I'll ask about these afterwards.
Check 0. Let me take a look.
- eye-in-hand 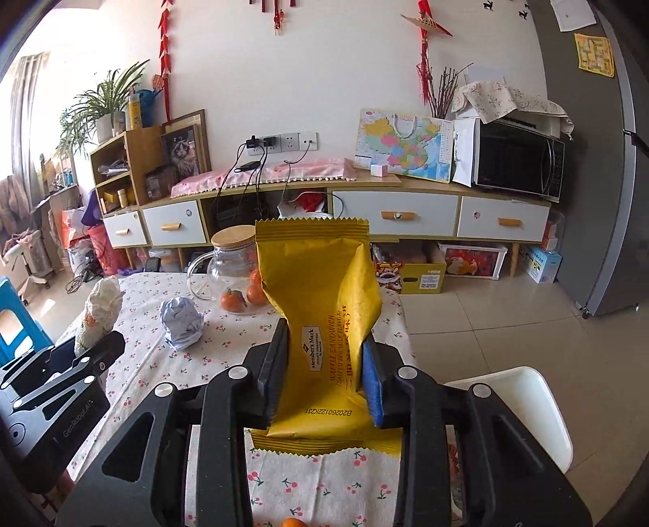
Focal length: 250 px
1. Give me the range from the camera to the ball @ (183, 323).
The photo places the ball @ (183, 323) at a depth of 33.1 cm.
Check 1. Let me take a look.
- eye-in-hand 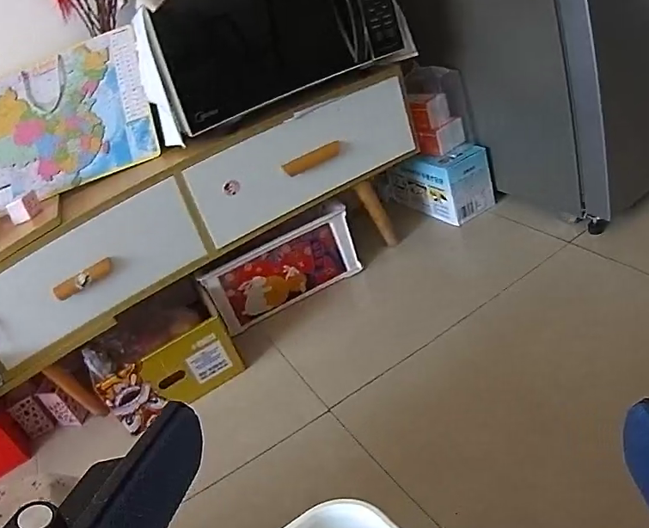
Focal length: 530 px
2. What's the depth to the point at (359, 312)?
The camera is separated from the point at (359, 312) by 105.6 cm.
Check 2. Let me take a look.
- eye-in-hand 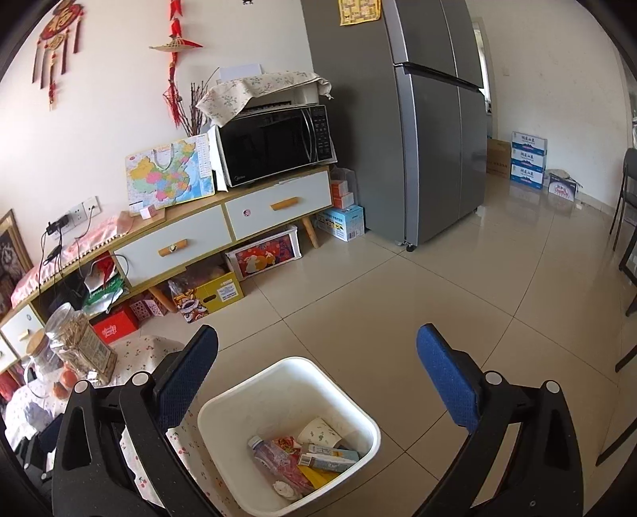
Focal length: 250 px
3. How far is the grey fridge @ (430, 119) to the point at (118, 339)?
The distance from the grey fridge @ (430, 119) to the point at (118, 339) is 166.2 cm.
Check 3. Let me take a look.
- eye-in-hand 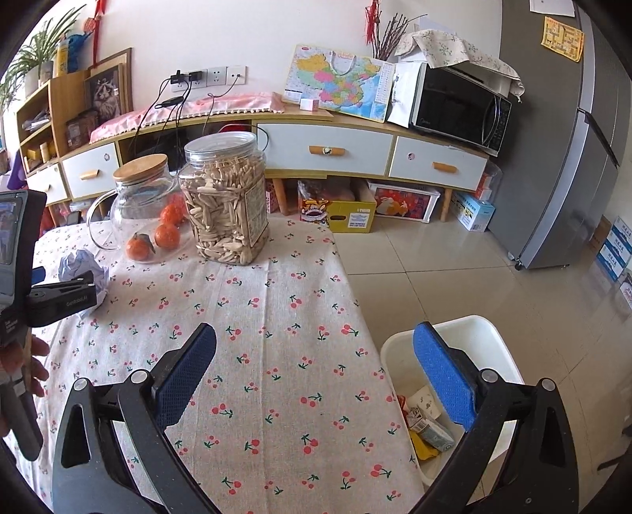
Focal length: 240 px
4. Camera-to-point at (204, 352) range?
The camera's distance to the point at (204, 352) comes out to 9.1 cm.
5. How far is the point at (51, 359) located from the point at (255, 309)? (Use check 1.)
The point at (255, 309) lies at a distance from the point at (51, 359) of about 44.7 cm.
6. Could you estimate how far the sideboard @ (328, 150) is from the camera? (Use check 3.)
The sideboard @ (328, 150) sits 77.9 cm from the camera.
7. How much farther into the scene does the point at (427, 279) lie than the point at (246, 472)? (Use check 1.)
The front-to-back separation from the point at (246, 472) back to the point at (427, 279) is 28.2 cm.
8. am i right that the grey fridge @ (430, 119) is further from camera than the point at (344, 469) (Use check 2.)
Yes
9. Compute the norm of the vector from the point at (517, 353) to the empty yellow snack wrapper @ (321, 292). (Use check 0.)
The distance separating the point at (517, 353) and the empty yellow snack wrapper @ (321, 292) is roughly 85.0 cm.
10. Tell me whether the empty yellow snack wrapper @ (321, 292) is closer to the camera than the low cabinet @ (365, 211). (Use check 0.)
Yes
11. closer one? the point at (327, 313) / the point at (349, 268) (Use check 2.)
Between the point at (327, 313) and the point at (349, 268), the one more in the foreground is the point at (327, 313).
